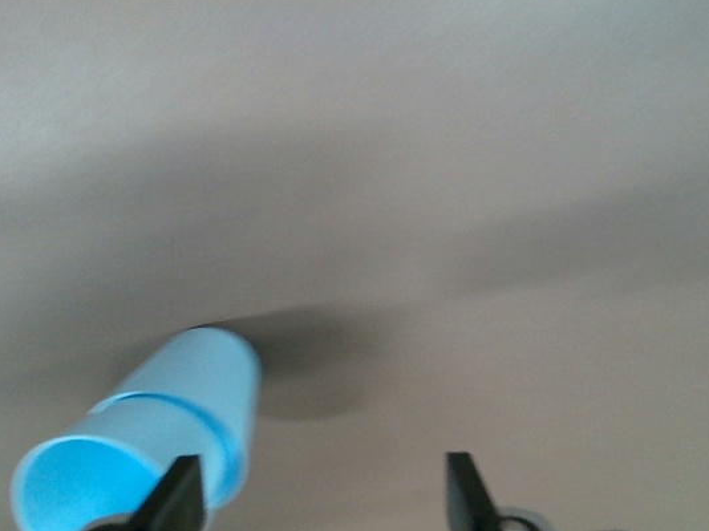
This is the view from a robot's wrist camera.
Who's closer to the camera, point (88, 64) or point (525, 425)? point (88, 64)
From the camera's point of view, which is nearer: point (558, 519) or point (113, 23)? point (113, 23)
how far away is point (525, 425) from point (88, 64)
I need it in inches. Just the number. 12.7
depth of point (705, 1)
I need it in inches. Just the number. 9.3
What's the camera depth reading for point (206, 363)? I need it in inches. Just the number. 10.5
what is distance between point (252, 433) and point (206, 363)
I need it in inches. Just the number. 3.6
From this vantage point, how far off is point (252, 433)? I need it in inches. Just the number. 13.1
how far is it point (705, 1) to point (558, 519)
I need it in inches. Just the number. 12.6
